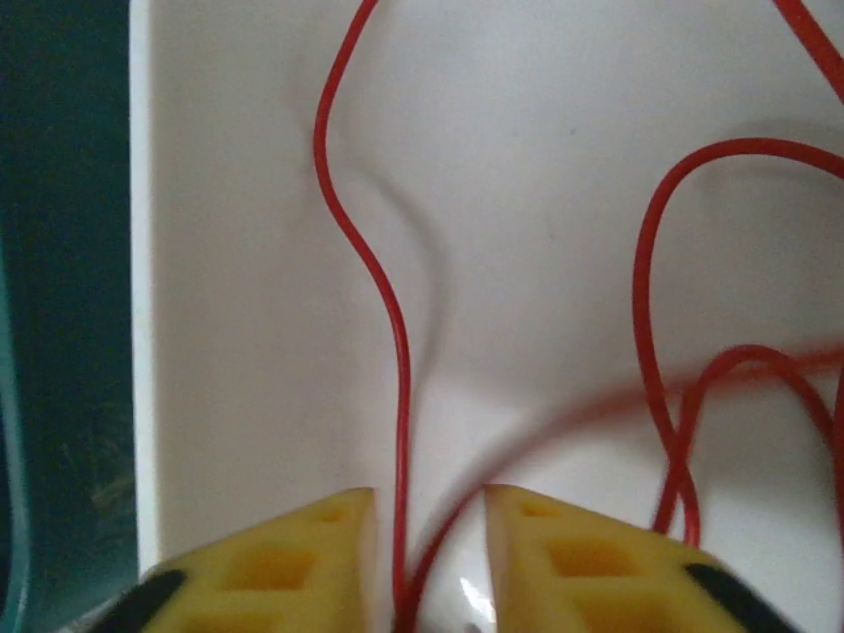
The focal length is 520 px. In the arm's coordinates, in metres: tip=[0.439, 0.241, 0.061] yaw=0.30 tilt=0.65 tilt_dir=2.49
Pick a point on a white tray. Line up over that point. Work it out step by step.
White tray: at (508, 135)
Where the gripper would land: (495, 466)
Gap right in the image ≈ 0.007 m
Gap up in the image ≈ 0.084 m
Image right, in the arm's axes = (cos(yaw), sin(yaw)) = (cos(0.30), sin(0.30)) = (0.955, 0.296)
Image up, in the arm's axes = (-sin(yaw), cos(yaw)) = (-0.296, 0.955)
Move = gap right * image right + gap up * image up = 0.007 * (0.955, 0.296) + 0.084 * (-0.296, 0.955) = (-0.018, 0.082) m
New position = tip + move = (0.439, 0.241) + (-0.018, 0.082) = (0.421, 0.323) m
Length of the move = sqrt((-0.018)^2 + 0.082^2) = 0.084 m
Lined up before the move (within 0.02 m)? 0.084 >= 0.02, so no
